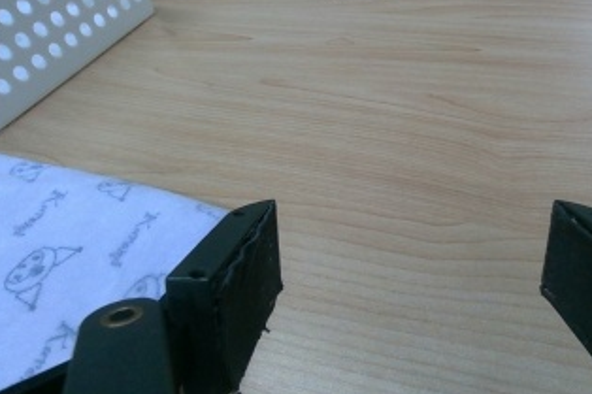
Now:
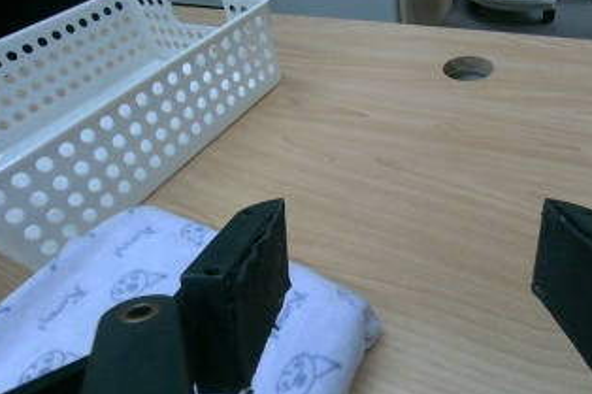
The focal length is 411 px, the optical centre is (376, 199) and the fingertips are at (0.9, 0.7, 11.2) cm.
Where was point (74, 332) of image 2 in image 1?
out of view
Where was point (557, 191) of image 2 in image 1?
[454, 90]
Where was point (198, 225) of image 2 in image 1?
[37, 163]
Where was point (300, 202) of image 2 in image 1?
[172, 131]
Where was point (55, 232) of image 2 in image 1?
out of view
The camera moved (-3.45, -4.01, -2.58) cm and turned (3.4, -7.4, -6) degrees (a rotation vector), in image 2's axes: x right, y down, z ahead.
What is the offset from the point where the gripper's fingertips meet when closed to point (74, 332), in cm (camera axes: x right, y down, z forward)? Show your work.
Same point in image 1: out of view, so can't triangulate
Depth ≈ 20.8 cm
Right of the camera = (x - centre x) * depth / focal length = (74 - 376) * 20.8 / 411 = -15.3 cm
Down from the camera = (y - centre y) * depth / focal length = (332 - 199) * 20.8 / 411 = 6.7 cm
Offset = (right, down, depth) - fingertips = (-15.3, 6.7, 20.8) - (0.9, 0.7, 11.2) = (-16.2, 6.0, 9.6) cm
If I closed now, would that point be between the fingertips? no
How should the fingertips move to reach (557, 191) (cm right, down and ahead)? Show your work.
Same point in image 1: (454, 90)
Lens distortion: small
Corrected for the turn = (454, 90) rotated by (-3.4, 7.4, 6) degrees = (519, 124)
Parallax in y = 124 - 191 = -67 px
Pixels from centre = 124 - 199 = -75 px
Depth = (focal length * move down - pixels from centre * move ahead) / parallax = (411 * (-4.01) - (-75) * (-2.58)) / (-67) = (-1648.11 - 193.5) / (-67) = -1841.61 / (-67) = 27.5 cm
Right of the camera = (x - centre x) * depth / focal length = (557 - 376) * 27.5 / 411 = 12.1 cm
Down from the camera = (y - centre y) * depth / focal length = (191 - 199) * 27.5 / 411 = -0.5 cm
Offset = (right, down, depth) - fingertips = (12.1, -0.5, 27.5) - (0.9, 0.7, 11.2) = (11.2, -1.2, 16.3) cm
If I closed now, would that point be between the fingertips? no
